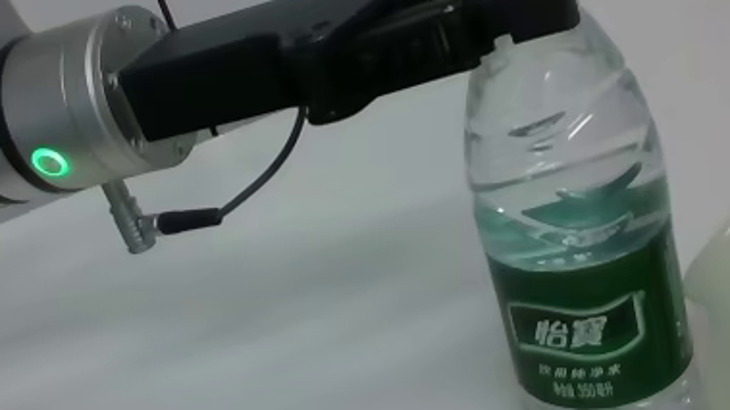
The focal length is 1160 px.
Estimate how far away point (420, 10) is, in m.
0.333
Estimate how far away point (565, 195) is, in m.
0.339
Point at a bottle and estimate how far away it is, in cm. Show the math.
Pixel: (565, 164)
Endpoints: (490, 261), (669, 225)
Size in the image = √((669 - 490)² + (261 - 225)²) = 183 px
Actual size ≈ 5.4 cm
Depth = focal length · actual size / size in the image = 1160 · 5.4 / 183 = 34.2 cm
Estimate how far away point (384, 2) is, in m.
0.344
